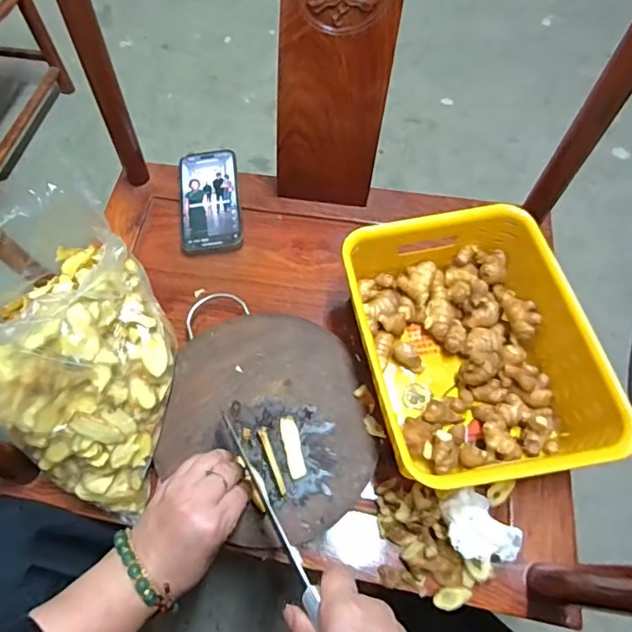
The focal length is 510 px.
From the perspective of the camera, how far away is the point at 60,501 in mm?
512

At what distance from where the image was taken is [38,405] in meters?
0.451

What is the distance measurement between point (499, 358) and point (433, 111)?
2.996 ft

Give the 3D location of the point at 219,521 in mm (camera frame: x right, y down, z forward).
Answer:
(-77, 156, 393)

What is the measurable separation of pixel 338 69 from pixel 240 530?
46.8cm

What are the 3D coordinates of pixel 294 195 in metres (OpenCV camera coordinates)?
(-0.031, -0.159, 0.654)

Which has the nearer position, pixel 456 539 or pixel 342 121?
pixel 456 539

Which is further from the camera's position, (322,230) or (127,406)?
(322,230)

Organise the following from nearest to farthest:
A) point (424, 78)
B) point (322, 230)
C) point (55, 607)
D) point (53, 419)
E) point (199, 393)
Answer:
point (55, 607)
point (53, 419)
point (199, 393)
point (322, 230)
point (424, 78)

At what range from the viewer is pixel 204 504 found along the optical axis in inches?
15.59

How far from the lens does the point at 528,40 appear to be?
139.2 centimetres

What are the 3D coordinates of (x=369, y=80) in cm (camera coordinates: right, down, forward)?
(5.4, -25.2, 53.6)

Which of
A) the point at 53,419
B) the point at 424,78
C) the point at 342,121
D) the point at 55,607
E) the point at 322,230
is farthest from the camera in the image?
the point at 424,78

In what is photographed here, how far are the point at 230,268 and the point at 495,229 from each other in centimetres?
30.4

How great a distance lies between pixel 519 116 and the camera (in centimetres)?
125.0

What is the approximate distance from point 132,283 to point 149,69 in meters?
1.037

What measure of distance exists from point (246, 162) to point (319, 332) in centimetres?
78.9

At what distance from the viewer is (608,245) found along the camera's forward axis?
46.03 inches

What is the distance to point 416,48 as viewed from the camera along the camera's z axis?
138.4 cm

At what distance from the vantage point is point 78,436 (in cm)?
44.3

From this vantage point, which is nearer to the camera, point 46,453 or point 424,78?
point 46,453

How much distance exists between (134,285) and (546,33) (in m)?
1.400

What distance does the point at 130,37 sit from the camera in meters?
1.333
